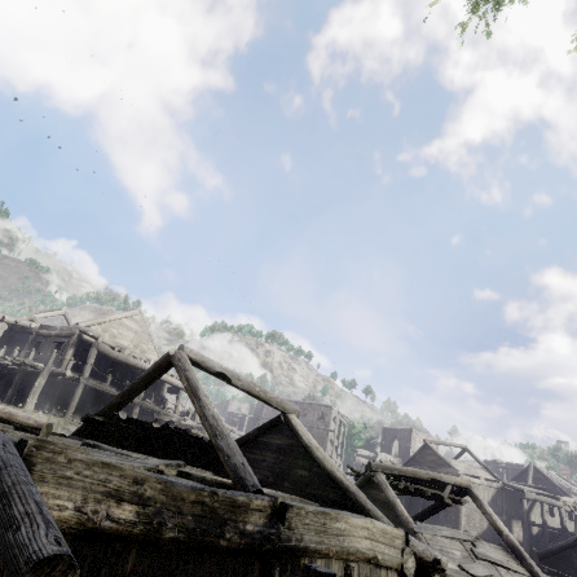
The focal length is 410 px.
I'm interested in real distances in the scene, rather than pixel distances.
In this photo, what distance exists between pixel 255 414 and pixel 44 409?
120 feet

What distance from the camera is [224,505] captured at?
20.8ft

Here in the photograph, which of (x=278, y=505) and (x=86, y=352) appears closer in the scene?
(x=278, y=505)

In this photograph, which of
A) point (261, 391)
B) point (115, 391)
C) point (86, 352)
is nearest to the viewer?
point (261, 391)

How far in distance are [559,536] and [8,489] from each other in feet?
163

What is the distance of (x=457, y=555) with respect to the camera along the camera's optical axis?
15.0m

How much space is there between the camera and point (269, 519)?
702 centimetres

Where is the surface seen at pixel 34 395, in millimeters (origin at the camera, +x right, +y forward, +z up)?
(-13064, 20208, -5508)

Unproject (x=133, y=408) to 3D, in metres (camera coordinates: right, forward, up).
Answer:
(-10.16, 26.16, -7.86)

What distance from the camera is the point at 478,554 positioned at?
49.9 feet

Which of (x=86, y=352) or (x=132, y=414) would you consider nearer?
(x=132, y=414)

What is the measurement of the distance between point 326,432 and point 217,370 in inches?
1605

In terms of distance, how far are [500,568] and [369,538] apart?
989cm

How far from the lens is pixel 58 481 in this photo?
4.62m

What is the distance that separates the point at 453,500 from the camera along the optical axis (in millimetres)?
18614

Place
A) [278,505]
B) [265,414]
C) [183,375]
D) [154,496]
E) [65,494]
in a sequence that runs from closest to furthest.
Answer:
[65,494], [154,496], [278,505], [183,375], [265,414]

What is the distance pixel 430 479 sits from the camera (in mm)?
18988

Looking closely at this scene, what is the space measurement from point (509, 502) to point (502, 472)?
30.2 m

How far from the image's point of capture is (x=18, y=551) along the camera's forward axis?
101 inches

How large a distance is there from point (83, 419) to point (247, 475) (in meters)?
6.98

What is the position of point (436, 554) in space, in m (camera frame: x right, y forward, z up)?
(3.81, 10.97, -6.97)

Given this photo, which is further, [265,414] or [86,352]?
[265,414]

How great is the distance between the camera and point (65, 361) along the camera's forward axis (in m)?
24.1
